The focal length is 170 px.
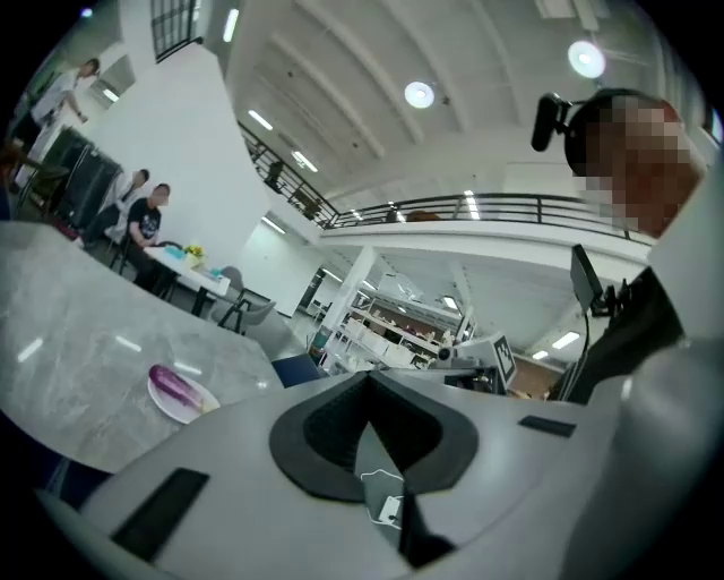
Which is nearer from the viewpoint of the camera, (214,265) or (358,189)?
(214,265)

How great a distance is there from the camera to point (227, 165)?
2091 millimetres

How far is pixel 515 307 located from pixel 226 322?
4862 millimetres

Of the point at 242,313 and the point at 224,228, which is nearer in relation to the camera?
the point at 242,313

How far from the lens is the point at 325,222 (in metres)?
5.473

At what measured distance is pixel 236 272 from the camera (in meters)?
2.227

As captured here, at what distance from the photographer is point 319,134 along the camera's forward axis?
5.103 metres

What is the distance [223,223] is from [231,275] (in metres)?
1.031

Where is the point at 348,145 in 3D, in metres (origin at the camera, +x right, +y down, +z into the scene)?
(-0.578, -5.298, 5.239)

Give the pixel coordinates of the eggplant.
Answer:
[171, 382]

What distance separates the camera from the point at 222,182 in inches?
83.36

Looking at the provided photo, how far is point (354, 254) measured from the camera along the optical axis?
4.703 metres

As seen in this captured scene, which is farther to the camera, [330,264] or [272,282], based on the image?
[330,264]

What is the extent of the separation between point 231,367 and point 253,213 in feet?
10.320

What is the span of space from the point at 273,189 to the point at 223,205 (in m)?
2.394

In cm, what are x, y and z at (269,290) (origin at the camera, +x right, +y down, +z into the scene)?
(-322.5, 6.2, 539.5)

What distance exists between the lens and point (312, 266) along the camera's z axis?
6334 mm

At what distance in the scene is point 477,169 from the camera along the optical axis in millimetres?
3721
